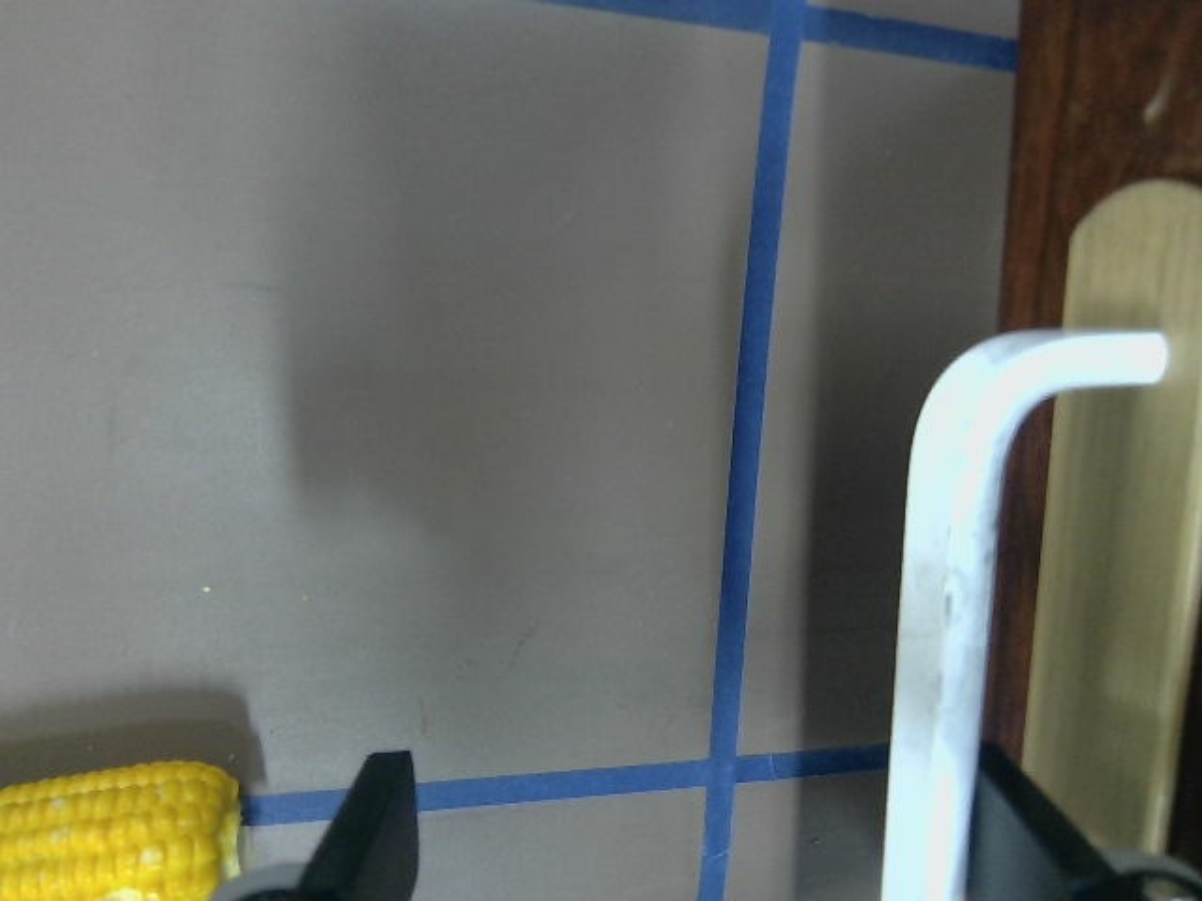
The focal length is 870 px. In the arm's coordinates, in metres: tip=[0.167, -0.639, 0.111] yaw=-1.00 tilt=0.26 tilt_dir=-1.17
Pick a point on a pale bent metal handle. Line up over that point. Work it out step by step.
Pale bent metal handle: at (986, 393)
Spot straight below the gripper: (554, 586)
Offset right in the image ≈ 0.041 m
Offset up in the image ≈ 0.070 m
Image right, in the arm's axes = (cos(yaw), sin(yaw)) = (cos(-1.00), sin(-1.00)) = (0.540, -0.841)
Image up, in the arm's axes = (-sin(yaw), cos(yaw)) = (0.841, 0.540)
Move = offset right · image right + offset up · image up = 0.041 · (0.540, -0.841) + 0.070 · (0.841, 0.540) = (0.081, 0.003) m
New position = tip + move = (0.167, -0.639) + (0.081, 0.003) = (0.248, -0.636) m
Length of the move = √(0.081² + 0.003²) = 0.081 m
Lined up already (within 0.02 m)? 0.081 ≥ 0.02, so no
